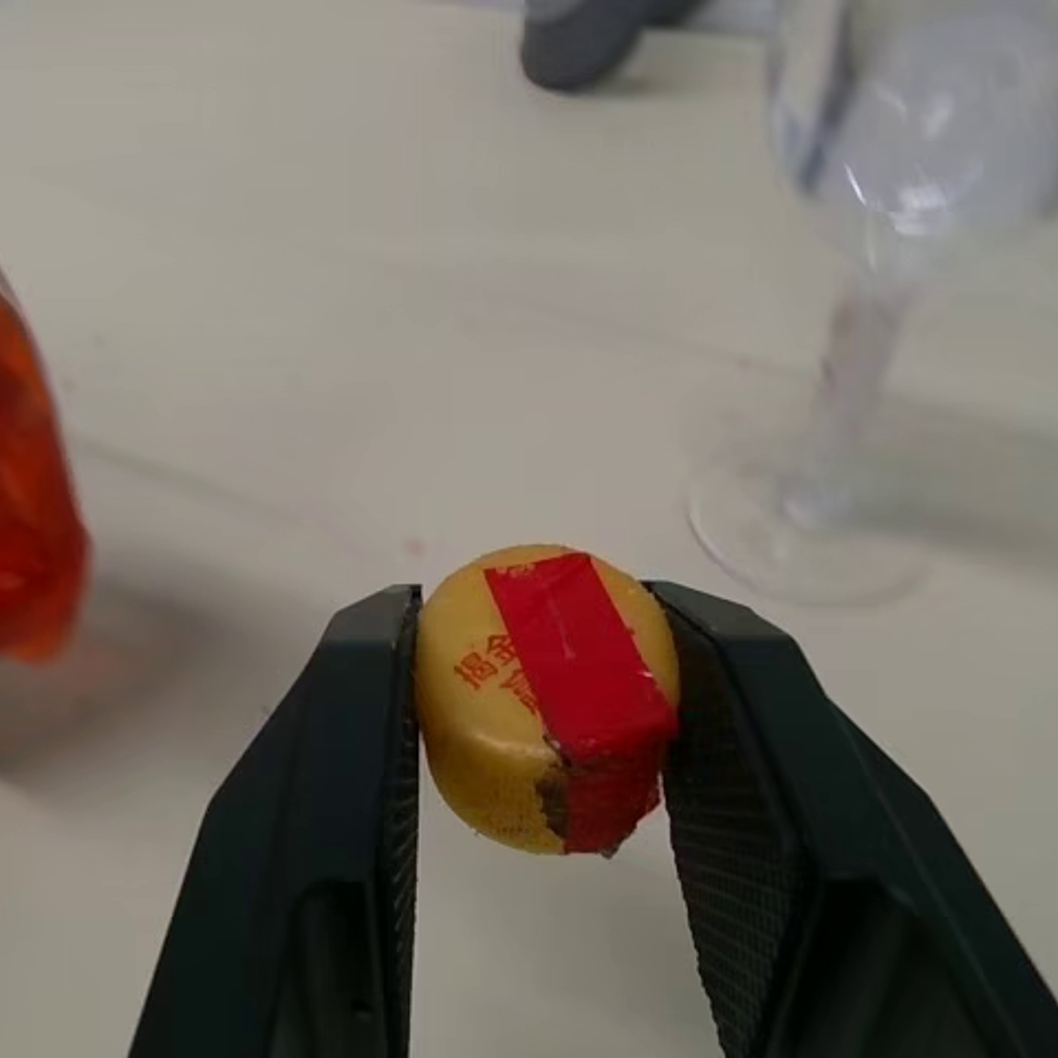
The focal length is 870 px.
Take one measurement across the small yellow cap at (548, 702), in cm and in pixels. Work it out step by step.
Physical size ≈ 3.1 cm
Opposite edges: (548, 545), (548, 854)
Size in the image = 854 − 545 = 309 px
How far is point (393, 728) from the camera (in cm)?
6.8
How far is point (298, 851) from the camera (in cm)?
6.1
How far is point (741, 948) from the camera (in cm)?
6.9
